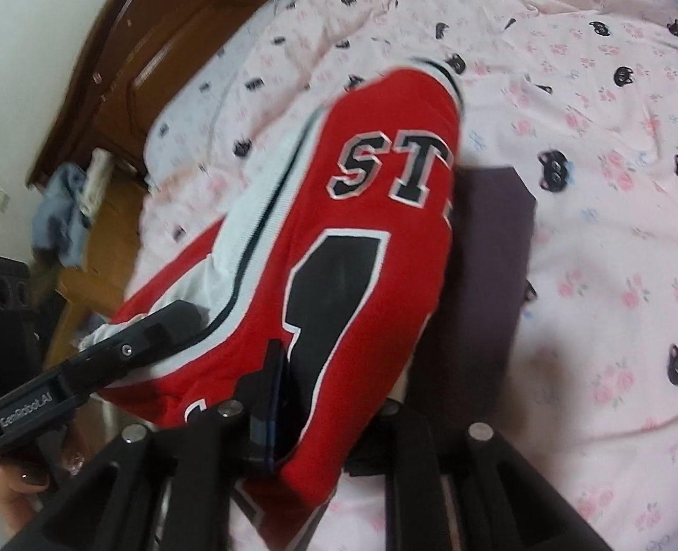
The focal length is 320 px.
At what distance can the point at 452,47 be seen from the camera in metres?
0.293

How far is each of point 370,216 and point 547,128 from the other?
0.673ft

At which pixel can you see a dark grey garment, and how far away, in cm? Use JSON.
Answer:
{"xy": [491, 249], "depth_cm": 15.3}

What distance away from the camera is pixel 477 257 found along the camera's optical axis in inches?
5.94

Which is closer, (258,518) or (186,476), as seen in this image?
(186,476)

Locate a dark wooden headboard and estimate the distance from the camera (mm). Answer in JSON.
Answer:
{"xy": [189, 40], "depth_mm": 639}

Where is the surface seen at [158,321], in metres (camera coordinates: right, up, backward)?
(-0.080, -0.021, -0.125)

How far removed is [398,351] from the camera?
3.43 inches

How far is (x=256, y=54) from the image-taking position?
0.441 meters

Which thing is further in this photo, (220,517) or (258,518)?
(258,518)

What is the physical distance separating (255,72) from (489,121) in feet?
1.282

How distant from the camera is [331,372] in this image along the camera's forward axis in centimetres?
8.5

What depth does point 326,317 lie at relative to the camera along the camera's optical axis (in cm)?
9.5

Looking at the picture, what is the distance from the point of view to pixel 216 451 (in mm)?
64

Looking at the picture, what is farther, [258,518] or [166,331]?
[166,331]

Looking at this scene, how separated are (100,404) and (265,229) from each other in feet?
1.891

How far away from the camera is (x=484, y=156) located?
21.7 cm

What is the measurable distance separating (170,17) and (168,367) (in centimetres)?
98.7

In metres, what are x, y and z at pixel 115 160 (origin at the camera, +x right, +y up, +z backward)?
(-0.676, 0.356, -0.751)
